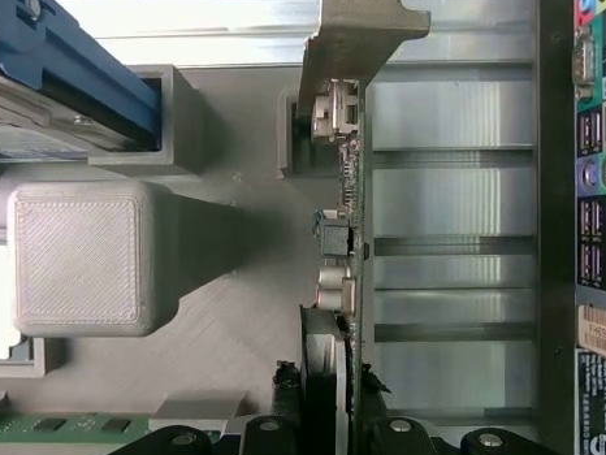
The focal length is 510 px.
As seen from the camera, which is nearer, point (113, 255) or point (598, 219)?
point (113, 255)

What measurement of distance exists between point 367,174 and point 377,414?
0.127 metres

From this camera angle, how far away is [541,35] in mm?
215

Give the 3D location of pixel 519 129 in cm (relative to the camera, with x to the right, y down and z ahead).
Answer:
(9.9, -4.5, 23.3)

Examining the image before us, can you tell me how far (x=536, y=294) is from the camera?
0.222 metres

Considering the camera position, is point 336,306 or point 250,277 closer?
point 336,306

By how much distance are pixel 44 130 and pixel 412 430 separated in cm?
13.5

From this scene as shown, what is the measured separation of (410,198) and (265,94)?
0.265ft

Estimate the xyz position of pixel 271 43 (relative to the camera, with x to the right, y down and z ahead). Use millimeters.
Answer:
(-15, -85, 236)

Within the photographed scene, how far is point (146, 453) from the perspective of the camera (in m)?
0.094

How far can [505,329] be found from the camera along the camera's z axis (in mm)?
234

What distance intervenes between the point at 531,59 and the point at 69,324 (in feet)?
0.721

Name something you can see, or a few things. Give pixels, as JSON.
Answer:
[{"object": "silver end bracket", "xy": [358, 29]}]

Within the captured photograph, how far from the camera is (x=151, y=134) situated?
0.189 metres

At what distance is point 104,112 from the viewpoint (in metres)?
0.152

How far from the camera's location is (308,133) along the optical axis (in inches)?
7.96

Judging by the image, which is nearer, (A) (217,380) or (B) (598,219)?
(B) (598,219)

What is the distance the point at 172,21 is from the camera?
23.8 cm
